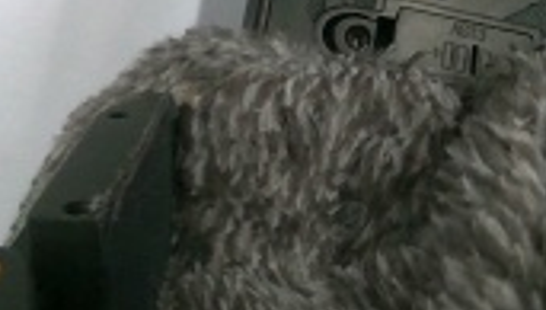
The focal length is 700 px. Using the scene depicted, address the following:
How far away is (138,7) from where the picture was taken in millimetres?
147

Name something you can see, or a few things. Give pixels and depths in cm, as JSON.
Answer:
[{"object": "grey fuzzy cover", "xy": [359, 260], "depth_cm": 9.3}]

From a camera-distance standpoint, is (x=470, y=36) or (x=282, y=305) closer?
(x=282, y=305)

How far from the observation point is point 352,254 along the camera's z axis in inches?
3.69

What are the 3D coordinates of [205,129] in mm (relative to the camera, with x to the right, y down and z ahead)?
(-9, -4, 97)

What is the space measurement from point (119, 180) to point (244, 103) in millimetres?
27

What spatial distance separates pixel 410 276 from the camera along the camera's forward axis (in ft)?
0.289

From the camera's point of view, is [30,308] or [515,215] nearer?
[30,308]

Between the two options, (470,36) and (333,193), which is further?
(470,36)

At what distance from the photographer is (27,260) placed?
0.224ft

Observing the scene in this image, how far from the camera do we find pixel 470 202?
8.6 cm

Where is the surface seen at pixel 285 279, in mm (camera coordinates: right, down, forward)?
(2, 16, 94)

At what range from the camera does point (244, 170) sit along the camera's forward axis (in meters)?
0.096

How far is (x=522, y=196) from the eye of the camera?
0.278 ft

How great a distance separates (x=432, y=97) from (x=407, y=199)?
0.015 metres

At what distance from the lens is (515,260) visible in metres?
0.083

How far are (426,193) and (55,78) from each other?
85mm

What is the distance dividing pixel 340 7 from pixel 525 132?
0.155 feet
